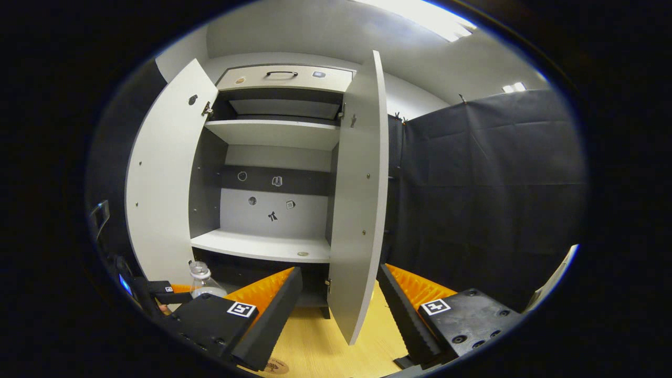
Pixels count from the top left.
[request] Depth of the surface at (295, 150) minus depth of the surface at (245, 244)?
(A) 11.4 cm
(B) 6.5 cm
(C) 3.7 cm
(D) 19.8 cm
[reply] D
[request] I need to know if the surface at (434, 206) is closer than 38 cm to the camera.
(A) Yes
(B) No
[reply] B
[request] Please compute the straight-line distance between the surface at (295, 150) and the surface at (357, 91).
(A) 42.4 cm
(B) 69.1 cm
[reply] A
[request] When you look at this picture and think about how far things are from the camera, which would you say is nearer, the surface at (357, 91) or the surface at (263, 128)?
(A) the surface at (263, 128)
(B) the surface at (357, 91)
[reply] B
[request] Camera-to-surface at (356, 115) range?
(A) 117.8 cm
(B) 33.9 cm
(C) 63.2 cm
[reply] B
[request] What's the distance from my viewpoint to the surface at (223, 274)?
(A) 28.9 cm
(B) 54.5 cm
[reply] B
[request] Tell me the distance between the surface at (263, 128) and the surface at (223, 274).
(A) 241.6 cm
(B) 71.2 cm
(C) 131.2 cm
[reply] B
